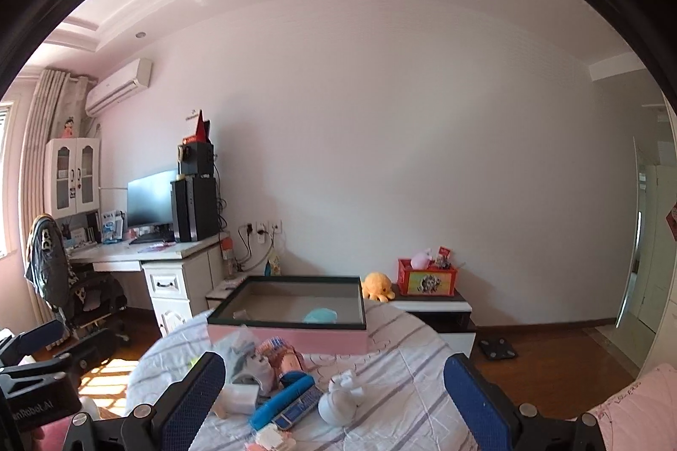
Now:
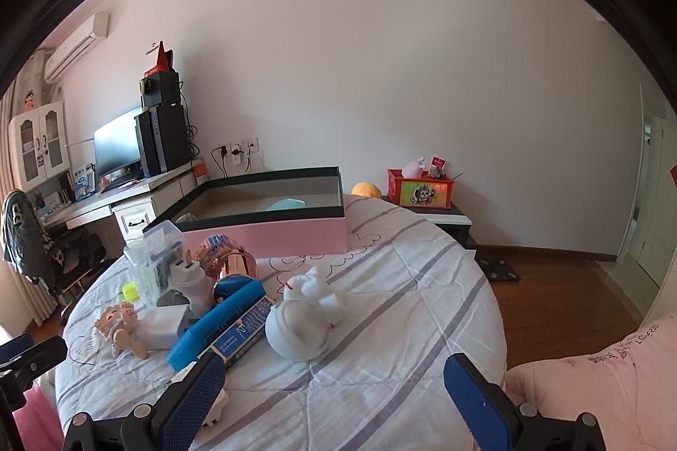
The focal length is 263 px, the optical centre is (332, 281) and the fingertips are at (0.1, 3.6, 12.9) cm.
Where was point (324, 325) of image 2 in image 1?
[354, 405]
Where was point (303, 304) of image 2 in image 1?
[341, 392]
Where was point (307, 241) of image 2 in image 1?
[338, 344]
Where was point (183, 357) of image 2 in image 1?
[261, 420]
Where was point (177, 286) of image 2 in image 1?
[253, 373]
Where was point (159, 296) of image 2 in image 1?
[235, 377]
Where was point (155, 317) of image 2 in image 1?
[234, 392]
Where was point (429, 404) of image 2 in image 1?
out of view
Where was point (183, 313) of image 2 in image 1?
[257, 391]
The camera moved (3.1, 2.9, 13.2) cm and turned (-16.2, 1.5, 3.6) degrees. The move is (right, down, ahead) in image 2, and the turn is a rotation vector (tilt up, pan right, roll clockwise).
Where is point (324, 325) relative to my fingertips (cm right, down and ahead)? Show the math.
In image 1: (354, 405)
Lens distortion: too large to triangulate
Depth ≈ 19.1 cm
Right of the camera = (x − centre x) × depth ÷ focal length = (324 − 332) × 19.1 ÷ 263 = -0.6 cm
Down from the camera = (y − centre y) × depth ÷ focal length = (325 − 281) × 19.1 ÷ 263 = 3.2 cm
From the fingertips = (right, down, depth) − fingertips = (-0.6, 3.2, 19.1) − (0.1, 3.6, 12.9) = (-0.7, -0.4, 6.2) cm
Would the fingertips close on that exact spot? no
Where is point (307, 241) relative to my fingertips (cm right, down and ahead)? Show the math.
In image 1: (338, 344)
Lens distortion: too large to triangulate
Depth ≈ 30.4 cm
Right of the camera = (x − centre x) × depth ÷ focal length = (307 − 332) × 30.4 ÷ 263 = -2.9 cm
Down from the camera = (y − centre y) × depth ÷ focal length = (241 − 281) × 30.4 ÷ 263 = -4.6 cm
From the fingertips = (right, down, depth) − fingertips = (-2.9, -4.6, 30.4) − (0.1, 3.6, 12.9) = (-3.0, -8.2, 17.5) cm
Would the fingertips close on that exact spot? no
